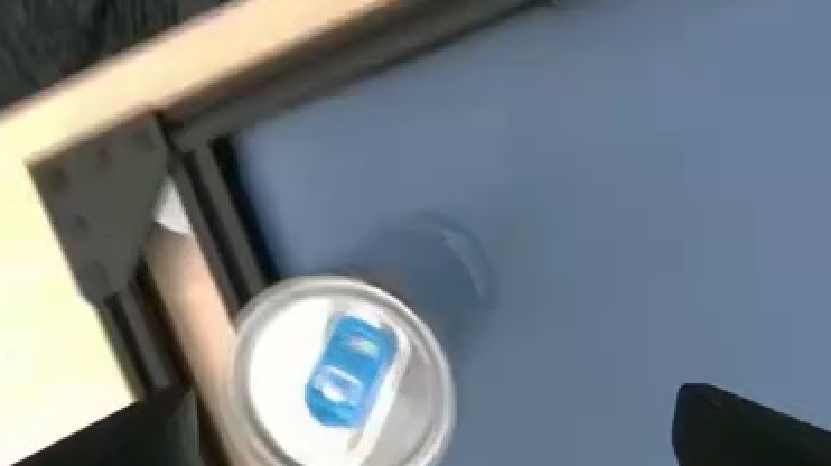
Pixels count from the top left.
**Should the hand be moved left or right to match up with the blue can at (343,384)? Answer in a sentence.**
In the photo, the blue can at (343,384) is found to the left of the gripper.

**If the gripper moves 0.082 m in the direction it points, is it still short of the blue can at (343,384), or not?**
no

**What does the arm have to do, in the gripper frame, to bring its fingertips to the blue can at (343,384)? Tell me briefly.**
Move 0.016 m left, 0.021 m down and 0.051 m forward.

